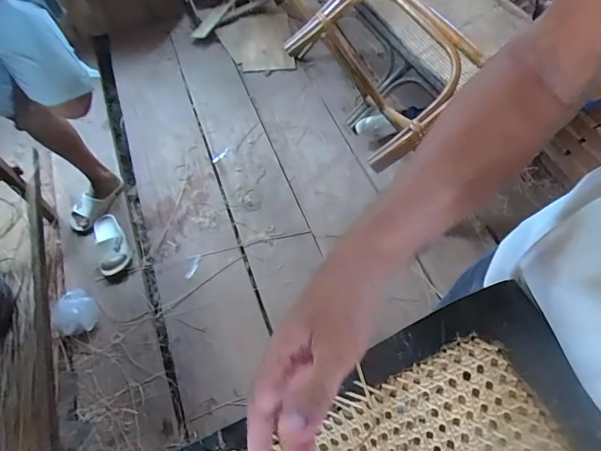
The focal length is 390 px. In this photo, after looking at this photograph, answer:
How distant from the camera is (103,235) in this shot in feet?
4.38

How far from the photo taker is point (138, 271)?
1307 millimetres

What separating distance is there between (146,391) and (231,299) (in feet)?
1.16

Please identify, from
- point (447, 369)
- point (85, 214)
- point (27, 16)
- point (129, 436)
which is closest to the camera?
point (447, 369)

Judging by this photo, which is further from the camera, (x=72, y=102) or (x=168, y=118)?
(x=168, y=118)

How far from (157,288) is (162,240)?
182mm

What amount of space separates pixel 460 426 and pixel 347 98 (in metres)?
1.58

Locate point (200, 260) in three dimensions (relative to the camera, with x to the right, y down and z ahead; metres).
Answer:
(-0.341, 0.118, 1.338)

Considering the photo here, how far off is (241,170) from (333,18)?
617 millimetres

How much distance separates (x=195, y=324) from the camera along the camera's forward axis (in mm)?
1234

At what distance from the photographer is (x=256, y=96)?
1.73m

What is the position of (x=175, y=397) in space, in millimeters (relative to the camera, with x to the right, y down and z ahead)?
(-356, 489, 1120)

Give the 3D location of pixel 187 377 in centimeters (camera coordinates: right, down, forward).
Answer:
(-32.9, 44.4, 115.0)

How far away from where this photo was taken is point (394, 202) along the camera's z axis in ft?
1.02

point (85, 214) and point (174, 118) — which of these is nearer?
point (85, 214)

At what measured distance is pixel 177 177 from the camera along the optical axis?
59.10 inches

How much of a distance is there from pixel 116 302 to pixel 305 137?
0.93 meters

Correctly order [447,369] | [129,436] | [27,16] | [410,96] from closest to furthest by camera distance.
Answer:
[447,369] → [27,16] → [129,436] → [410,96]

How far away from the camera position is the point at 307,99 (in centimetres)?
173.2

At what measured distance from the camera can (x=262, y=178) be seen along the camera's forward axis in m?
1.51

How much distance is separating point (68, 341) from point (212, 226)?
55.9 centimetres

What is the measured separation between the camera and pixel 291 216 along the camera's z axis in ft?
4.69

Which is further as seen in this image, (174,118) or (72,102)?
(174,118)
